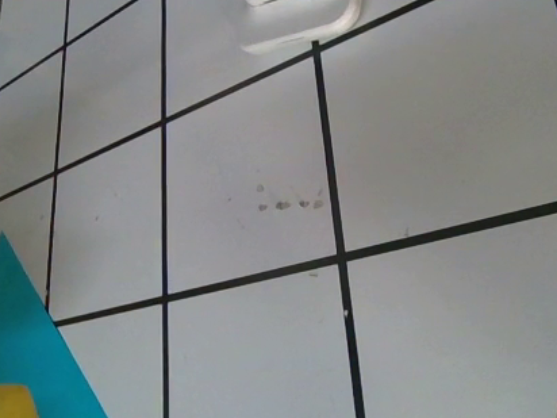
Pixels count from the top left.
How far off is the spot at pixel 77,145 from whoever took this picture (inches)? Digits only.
13.6

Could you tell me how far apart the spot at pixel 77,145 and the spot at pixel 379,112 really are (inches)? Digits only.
8.3

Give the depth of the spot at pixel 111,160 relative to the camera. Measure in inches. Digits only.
12.6

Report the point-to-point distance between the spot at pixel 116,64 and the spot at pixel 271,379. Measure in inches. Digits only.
8.9

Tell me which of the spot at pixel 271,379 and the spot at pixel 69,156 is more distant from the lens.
spot at pixel 69,156

